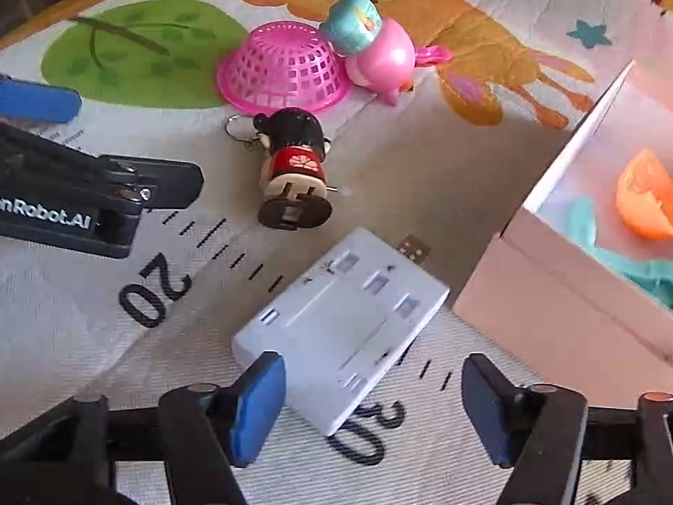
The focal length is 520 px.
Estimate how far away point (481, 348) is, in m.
0.217
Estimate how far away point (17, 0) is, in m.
1.027
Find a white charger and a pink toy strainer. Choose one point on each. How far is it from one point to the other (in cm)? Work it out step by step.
White charger: at (347, 321), depth ~ 19.4 cm
Pink toy strainer: at (284, 64), depth ~ 27.2 cm
Difference across the image ~ 13.1 cm
Depth difference = 27.2 - 19.4 = 7.8 cm
Straight-line distance = sqrt(difference across the image**2 + depth difference**2) = sqrt(13.1**2 + 7.8**2) = 15.2 cm
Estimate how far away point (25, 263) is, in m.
0.192
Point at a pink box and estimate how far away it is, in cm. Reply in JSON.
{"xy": [588, 330], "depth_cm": 18.2}
